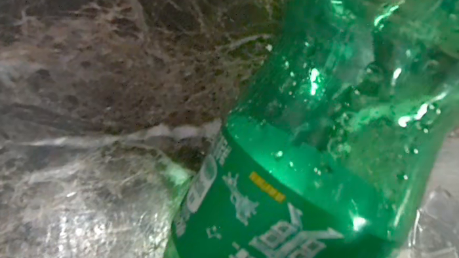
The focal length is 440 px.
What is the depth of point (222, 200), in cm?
11.0
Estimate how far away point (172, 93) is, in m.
0.151
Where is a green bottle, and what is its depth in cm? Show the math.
Location: (294, 219)
Opposite edges: (205, 160), (394, 257)
Size in pixels = √((394 - 205)² + (257 - 160)²) = 212 px
Real size ≈ 5.4 cm
Distance = focal length × real size / size in pixels = 440 × 5.4 / 212 = 11.2 cm
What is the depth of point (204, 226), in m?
0.111
